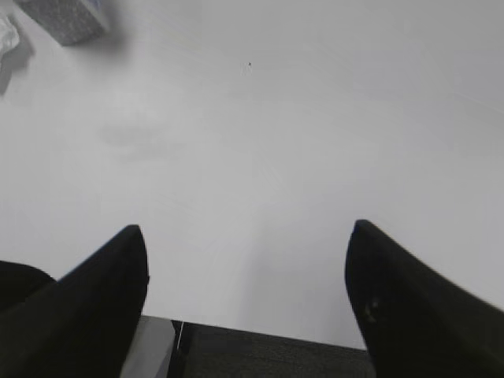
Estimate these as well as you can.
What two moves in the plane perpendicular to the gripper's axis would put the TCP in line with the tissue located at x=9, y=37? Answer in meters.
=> 0.178 meters to the left and 0.046 meters up
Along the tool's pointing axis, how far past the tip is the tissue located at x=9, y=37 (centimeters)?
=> 21.8 centimeters
